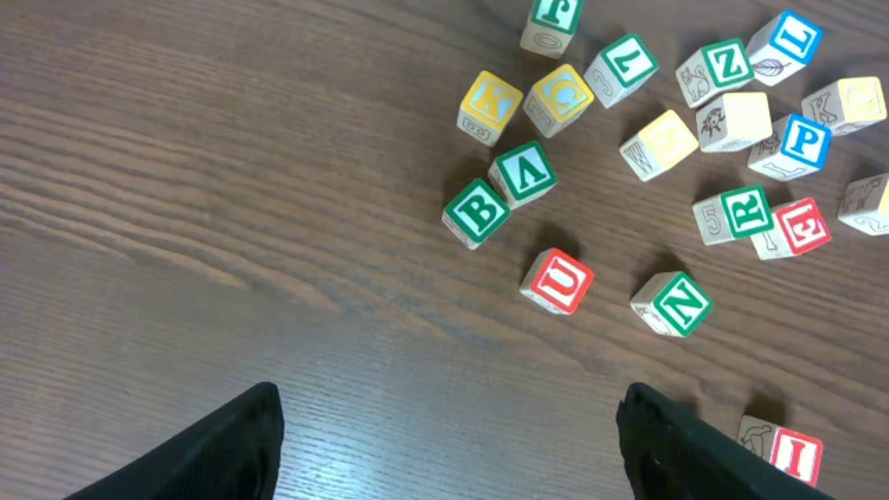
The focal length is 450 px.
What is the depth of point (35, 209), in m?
0.283
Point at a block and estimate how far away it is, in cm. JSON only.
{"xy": [661, 145], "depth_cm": 28.3}
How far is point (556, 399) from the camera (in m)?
0.290
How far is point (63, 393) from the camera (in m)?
0.271
